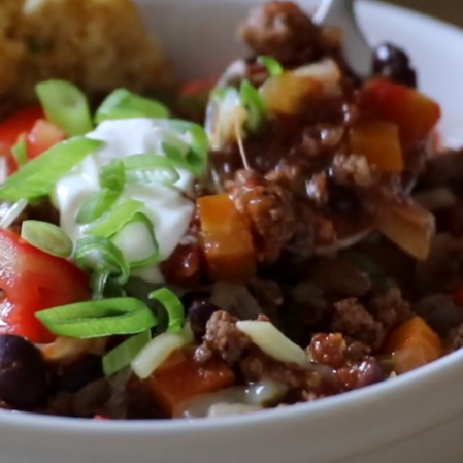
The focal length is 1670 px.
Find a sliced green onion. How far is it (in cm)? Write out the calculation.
Pixel: (99, 318)
Edge pixels: (37, 318), (156, 317)
Size in the image = √((156 − 37)² + (318 − 317)²) = 119 px
Physical size ≈ 2.0 cm
Distance = focal length × physical size ÷ size in the image = 1670 × 2.0 ÷ 119 = 28.1 cm
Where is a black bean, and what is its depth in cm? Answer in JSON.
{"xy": [17, 371], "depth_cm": 26.8}
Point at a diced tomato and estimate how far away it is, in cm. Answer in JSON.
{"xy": [24, 284], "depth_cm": 28.4}
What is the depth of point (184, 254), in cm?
28.9
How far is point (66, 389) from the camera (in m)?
0.277
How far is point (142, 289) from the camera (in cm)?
28.8
